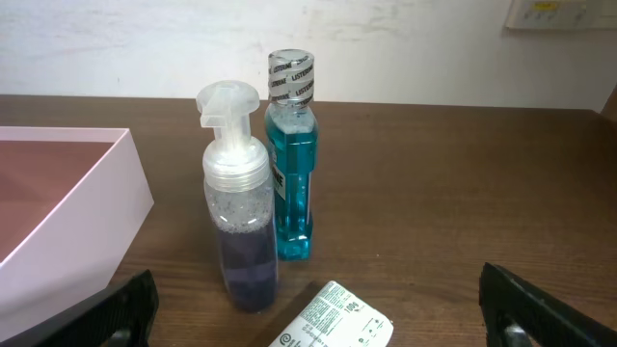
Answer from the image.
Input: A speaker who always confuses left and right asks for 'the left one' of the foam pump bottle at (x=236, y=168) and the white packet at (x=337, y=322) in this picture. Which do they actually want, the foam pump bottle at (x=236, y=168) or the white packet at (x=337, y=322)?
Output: The white packet.
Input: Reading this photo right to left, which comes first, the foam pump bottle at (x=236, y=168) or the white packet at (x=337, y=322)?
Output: The white packet.
